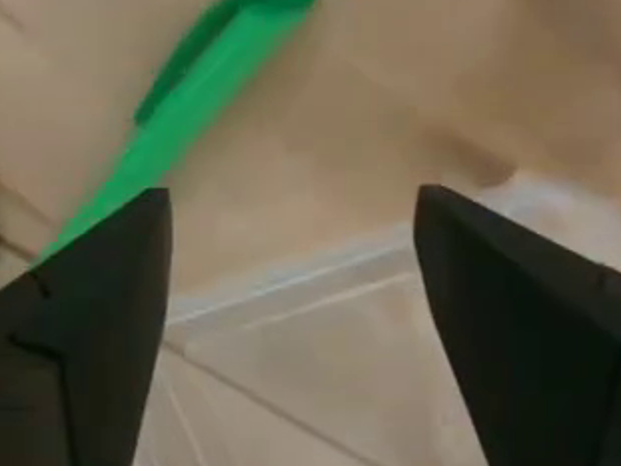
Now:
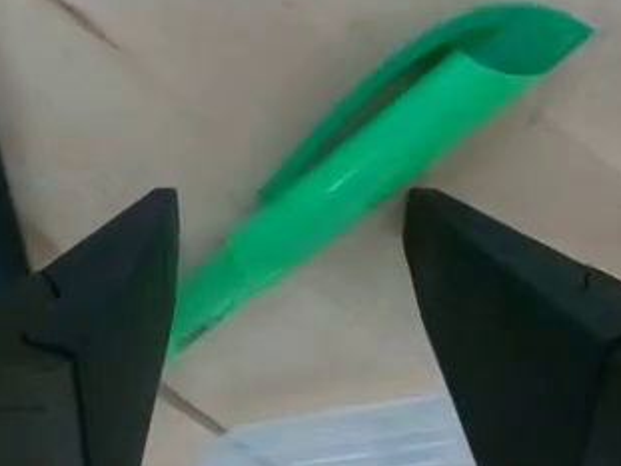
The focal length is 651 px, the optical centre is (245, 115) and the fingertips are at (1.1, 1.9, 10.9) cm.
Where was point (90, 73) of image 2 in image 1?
[16, 42]
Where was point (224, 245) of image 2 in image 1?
[119, 162]
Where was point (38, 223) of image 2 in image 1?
out of view
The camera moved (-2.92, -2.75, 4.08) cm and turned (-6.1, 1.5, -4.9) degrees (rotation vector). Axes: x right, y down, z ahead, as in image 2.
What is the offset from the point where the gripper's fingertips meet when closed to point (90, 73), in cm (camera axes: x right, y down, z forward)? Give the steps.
Same point in image 1: (16, 42)
Lens distortion: small
With the camera's turn undone = (16, 42) rotated by (6.1, -1.5, 4.9) degrees = (2, -51)
Parallax in y = -51 - 73 = -124 px
Pixels from centre = -51 - 115 = -166 px
Depth = (focal length · move down - pixels from centre · move ahead) / parallax = (651 · (-2.75) - (-166) · 4.08) / (-124) = (-1790.25 - (-677.28)) / (-124) = -1112.97 / (-124) = 9.0 cm
Right of the camera = (x - centre x) · depth / focal length = (90 - 245) · 9.0 / 651 = -2.1 cm
Down from the camera = (y - centre y) · depth / focal length = (73 - 115) · 9.0 / 651 = -0.6 cm
From the fingertips = (right, down, depth) - fingertips = (-2.1, -0.6, 9.0) - (1.1, 1.9, 10.9) = (-3.2, -2.5, -1.9) cm
Between the fingers? no
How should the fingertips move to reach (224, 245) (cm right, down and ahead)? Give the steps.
Same point in image 1: (119, 162)
Lens distortion: small
With the camera's turn undone = (119, 162) rotated by (6.1, -1.5, 4.9) degrees = (101, 81)
Parallax in y = 81 - 245 = -164 px
Pixels from centre = 81 - 115 = -34 px
Depth = (focal length · move down - pixels from centre · move ahead) / parallax = (651 · (-2.75) - (-34) · 4.08) / (-164) = (-1790.25 - (-138.72)) / (-164) = -1651.53 / (-164) = 10.1 cm
Right of the camera = (x - centre x) · depth / focal length = (224 - 245) · 10.1 / 651 = -0.3 cm
Down from the camera = (y - centre y) · depth / focal length = (245 - 115) · 10.1 / 651 = 2.0 cm
From the fingertips = (right, down, depth) - fingertips = (-0.3, 2.0, 10.1) - (1.1, 1.9, 10.9) = (-1.4, 0.1, -0.8) cm
Between the fingers? yes
